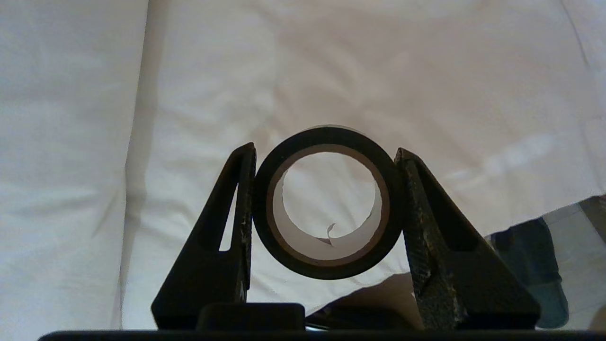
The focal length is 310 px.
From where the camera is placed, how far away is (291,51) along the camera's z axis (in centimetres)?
21.2

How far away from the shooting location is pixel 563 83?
0.17 m

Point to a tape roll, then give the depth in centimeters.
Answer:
(326,203), 22.0 centimeters

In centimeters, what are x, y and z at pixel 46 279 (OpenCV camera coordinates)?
(-18.2, 7.5, 21.2)

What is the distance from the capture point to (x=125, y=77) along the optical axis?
0.692 ft

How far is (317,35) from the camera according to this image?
0.676 feet

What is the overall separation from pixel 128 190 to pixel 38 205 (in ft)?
0.25

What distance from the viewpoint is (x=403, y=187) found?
8.8cm

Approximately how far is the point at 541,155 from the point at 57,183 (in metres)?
0.30

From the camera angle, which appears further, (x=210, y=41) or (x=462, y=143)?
(x=210, y=41)

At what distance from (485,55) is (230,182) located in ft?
0.56

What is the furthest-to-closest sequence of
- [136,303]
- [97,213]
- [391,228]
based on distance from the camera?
[136,303], [97,213], [391,228]

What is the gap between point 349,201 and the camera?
8.48 inches

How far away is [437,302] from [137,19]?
0.25m

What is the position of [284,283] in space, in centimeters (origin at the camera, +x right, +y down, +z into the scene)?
(-1.6, 9.0, 24.6)

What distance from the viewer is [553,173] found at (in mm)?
187

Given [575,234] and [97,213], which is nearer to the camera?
[97,213]

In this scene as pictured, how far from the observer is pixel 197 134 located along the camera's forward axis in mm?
240
